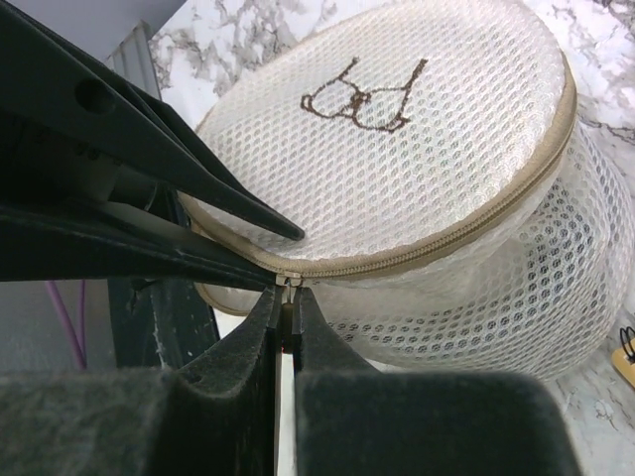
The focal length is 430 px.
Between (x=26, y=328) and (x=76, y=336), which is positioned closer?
(x=76, y=336)

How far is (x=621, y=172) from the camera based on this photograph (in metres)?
0.229

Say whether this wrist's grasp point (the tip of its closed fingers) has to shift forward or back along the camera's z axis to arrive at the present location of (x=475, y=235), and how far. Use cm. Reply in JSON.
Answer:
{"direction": "back", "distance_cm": 1.8}

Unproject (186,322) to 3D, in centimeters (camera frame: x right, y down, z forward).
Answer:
(-11.5, 7.4, 37.2)

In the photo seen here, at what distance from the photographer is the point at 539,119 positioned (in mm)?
136

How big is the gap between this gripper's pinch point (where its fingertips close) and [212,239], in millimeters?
34

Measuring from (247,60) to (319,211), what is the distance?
0.339 meters

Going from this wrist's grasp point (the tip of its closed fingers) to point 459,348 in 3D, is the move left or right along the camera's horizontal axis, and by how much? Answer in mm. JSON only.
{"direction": "right", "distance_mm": 63}

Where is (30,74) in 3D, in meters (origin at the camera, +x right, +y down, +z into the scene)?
(-0.063, -0.036, 0.093)

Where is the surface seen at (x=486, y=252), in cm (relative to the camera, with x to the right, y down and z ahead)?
(5.5, 0.5, 14.0)

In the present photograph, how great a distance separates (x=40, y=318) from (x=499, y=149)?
0.558m

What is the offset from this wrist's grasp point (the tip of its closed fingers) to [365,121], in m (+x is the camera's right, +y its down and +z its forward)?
(0.028, -0.064, 0.015)

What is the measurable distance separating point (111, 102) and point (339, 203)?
0.250 feet

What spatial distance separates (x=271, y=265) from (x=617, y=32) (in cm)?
25.3

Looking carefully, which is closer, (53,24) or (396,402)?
(396,402)

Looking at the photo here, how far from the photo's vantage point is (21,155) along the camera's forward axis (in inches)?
4.05

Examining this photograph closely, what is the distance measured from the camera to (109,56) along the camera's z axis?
61.4 centimetres

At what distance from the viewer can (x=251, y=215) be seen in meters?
0.139

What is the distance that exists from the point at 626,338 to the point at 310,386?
0.229 metres

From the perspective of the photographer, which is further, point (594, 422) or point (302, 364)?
point (594, 422)

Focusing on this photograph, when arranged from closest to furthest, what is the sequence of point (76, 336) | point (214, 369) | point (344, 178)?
point (214, 369) → point (344, 178) → point (76, 336)

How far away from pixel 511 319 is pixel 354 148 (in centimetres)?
8.5

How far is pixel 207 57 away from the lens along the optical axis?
18.71 inches

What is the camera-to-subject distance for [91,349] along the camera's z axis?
43.2cm

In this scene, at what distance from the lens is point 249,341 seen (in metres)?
0.093

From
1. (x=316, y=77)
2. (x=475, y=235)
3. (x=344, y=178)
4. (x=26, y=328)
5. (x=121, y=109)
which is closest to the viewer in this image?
(x=121, y=109)

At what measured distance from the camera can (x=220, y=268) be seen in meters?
0.137
